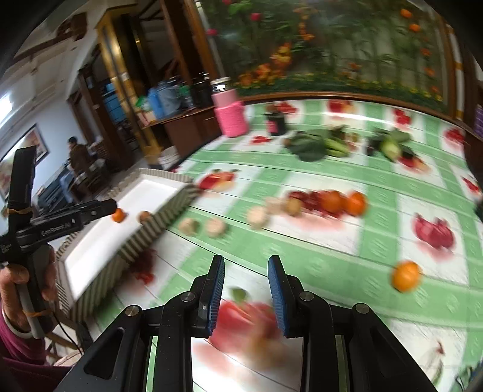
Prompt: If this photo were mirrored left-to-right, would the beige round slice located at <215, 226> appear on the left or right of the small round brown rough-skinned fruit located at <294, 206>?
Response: Right.

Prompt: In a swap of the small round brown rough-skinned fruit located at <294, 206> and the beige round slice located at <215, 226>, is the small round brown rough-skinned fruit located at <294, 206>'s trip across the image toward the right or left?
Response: Left.

